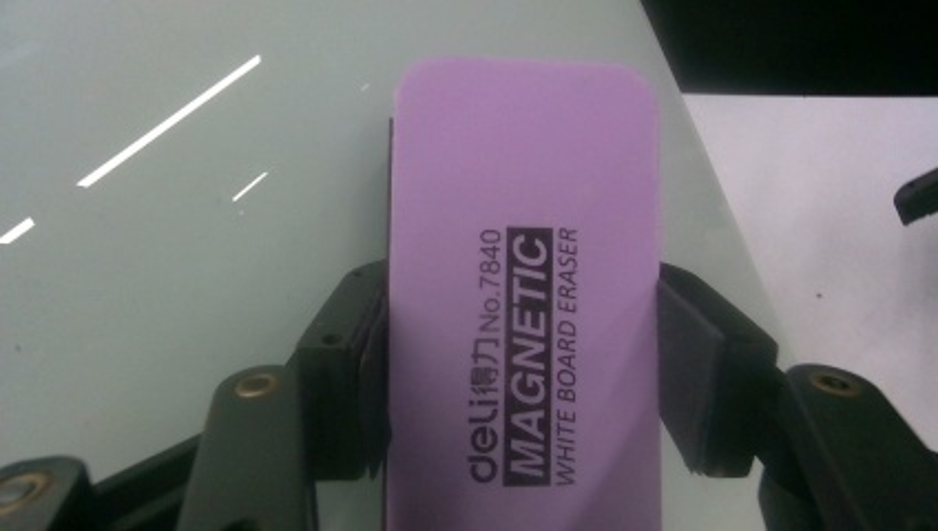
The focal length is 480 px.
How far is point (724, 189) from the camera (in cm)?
39.1
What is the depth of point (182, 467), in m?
0.066
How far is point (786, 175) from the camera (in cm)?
38.1
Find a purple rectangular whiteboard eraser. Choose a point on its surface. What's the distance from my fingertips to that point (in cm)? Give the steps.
Where the fingertips would meet: pixel (510, 297), depth ≈ 11.4 cm
Purple rectangular whiteboard eraser: pixel (525, 452), depth ≈ 8.5 cm
Forward = object depth − fingertip depth = 8.5 − 11.4 = -2.9 cm
Right of the fingertips ≈ 0.0 cm
Down from the fingertips ≈ 2.6 cm
Total distance = √(forward² + right² + down²) = √((-2.9)² + 0.0² + 2.6²) = 3.9 cm
